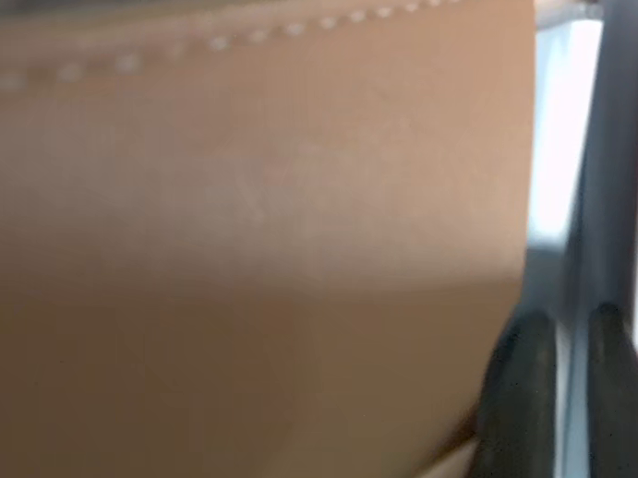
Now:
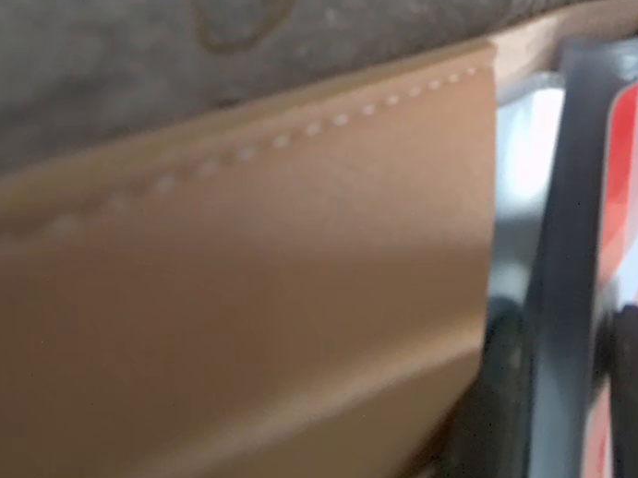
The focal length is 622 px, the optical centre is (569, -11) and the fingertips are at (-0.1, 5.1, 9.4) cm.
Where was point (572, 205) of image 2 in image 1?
[613, 139]
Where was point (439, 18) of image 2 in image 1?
out of view
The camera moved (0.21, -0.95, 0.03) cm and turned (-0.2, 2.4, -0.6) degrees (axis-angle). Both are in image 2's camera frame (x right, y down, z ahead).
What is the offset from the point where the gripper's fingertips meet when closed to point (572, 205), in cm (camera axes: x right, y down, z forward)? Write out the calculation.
In image 1: (613, 139)
Lens distortion: small
Without the rotation = (613, 139) rotated by (0.2, -2.4, 0.6) degrees = (585, 137)
Parallax in y = 137 − 205 = -68 px
Pixels from centre = 137 − (-11) = 148 px
Depth = (focal length × move down − pixels from centre × move ahead) / parallax = (622 × (-0.95) − 148 × 0.03) / (-68) = (-590.9 − 4.44) / (-68) = -595.34 / (-68) = 8.8 cm
Right of the camera ≈ 0.1 cm
Down from the camera ≈ 2.8 cm
From the fingertips = (right, down, depth) − fingertips = (0.1, 2.8, 8.8) − (-0.1, 5.1, 9.4) = (0.2, -2.3, -0.6) cm
Would closing now pinch that exact spot? no
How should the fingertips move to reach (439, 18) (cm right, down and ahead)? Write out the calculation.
In image 1: out of view, so can't triangulate
Depth by eye ≈ 7.7 cm
Right of the camera = (x − centre x) × depth / focal length = (439 − 569) × 7.7 / 622 = -1.6 cm
Down from the camera = (y − centre y) × depth / focal length = (18 − (-11)) × 7.7 / 622 = 0.4 cm
From the fingertips = (right, down, depth) − fingertips = (-1.6, 0.4, 7.7) − (-0.1, 5.1, 9.4) = (-1.5, -4.7, -1.7) cm
Would closing now pinch that exact spot? no
